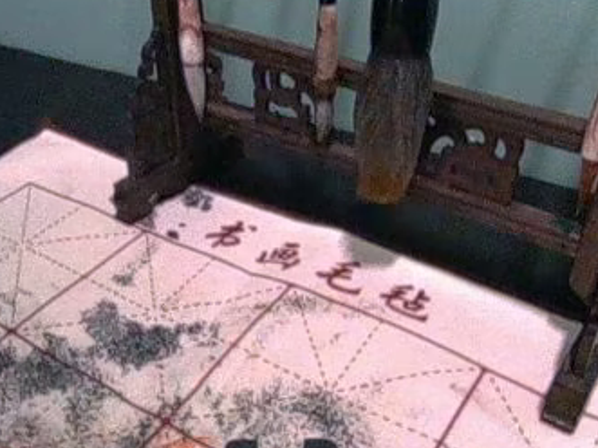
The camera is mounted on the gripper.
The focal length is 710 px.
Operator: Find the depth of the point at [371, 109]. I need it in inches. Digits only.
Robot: 11.5
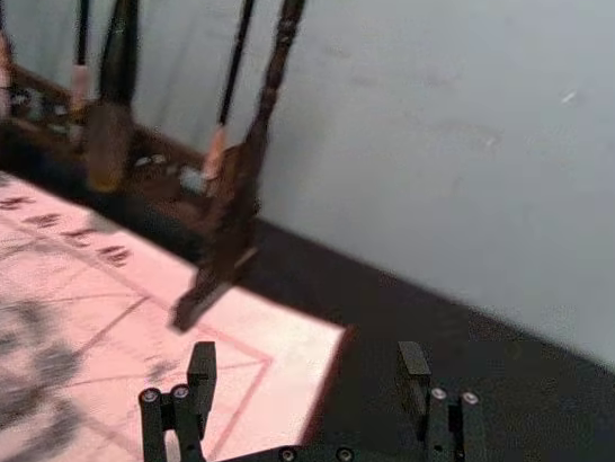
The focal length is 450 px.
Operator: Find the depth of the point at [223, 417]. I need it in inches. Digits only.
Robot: 10.2
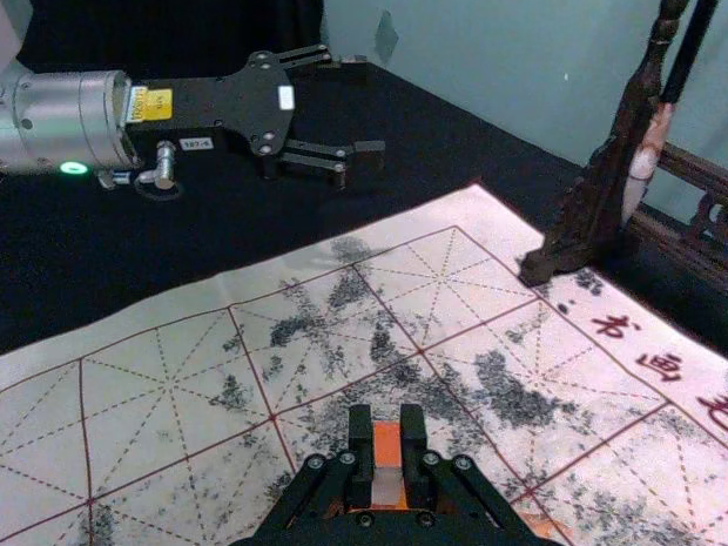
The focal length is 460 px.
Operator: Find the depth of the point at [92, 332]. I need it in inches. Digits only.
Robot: 12.5
